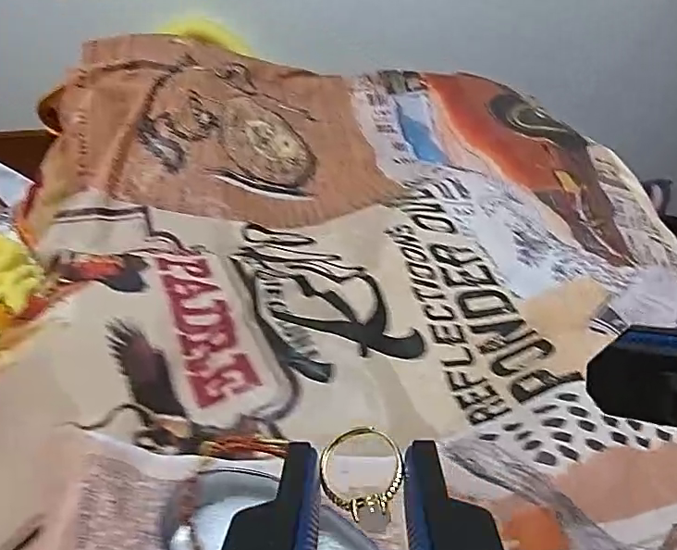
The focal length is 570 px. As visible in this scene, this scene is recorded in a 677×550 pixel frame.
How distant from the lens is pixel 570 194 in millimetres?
705

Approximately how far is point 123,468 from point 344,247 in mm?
281

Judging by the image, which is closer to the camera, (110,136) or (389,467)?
(389,467)

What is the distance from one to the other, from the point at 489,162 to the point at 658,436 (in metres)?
0.54

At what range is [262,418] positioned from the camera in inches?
11.49

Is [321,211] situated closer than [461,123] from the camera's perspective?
Yes

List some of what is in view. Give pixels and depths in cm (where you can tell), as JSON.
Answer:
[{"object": "printed blanket", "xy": [270, 296], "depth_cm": 35.7}, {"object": "gold ring", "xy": [361, 474]}]

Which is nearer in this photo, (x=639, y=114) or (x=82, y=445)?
(x=82, y=445)

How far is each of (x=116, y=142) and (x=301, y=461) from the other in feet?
1.62

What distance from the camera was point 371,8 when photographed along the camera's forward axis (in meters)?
1.37

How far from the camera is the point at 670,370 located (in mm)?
114

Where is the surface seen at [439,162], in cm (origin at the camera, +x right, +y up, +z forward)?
(13.3, 15.1, 74.0)

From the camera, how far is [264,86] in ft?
2.39

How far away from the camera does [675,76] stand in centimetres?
161.5

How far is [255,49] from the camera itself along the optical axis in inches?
54.56

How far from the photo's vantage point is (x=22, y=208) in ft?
2.02

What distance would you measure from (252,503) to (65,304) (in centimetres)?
16.5

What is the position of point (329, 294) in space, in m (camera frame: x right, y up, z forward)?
(-0.006, -0.013, 0.366)
